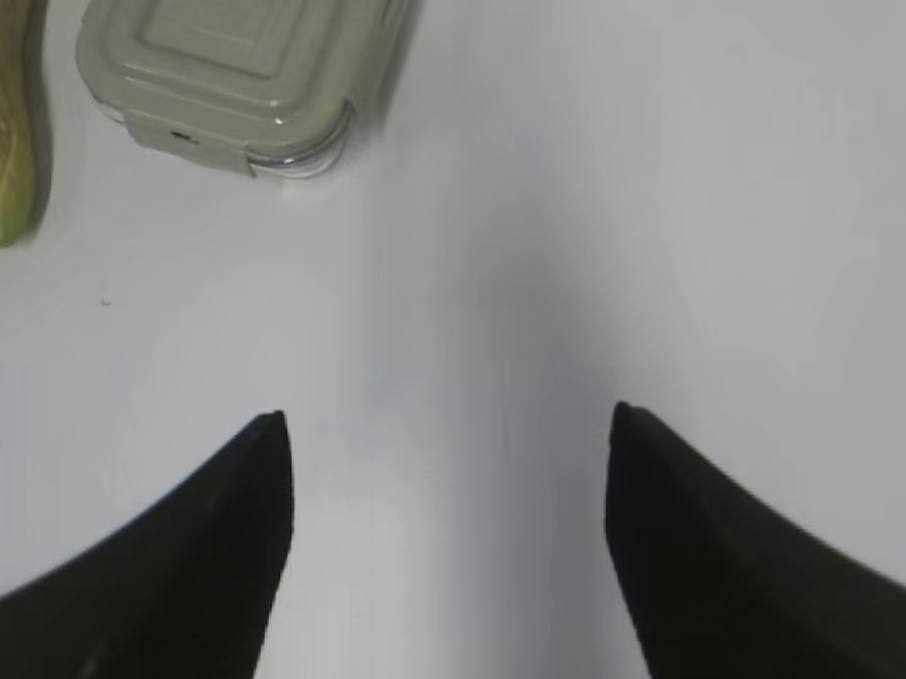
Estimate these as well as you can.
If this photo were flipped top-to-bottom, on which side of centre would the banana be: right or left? left
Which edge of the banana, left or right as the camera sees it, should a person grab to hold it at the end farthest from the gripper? left
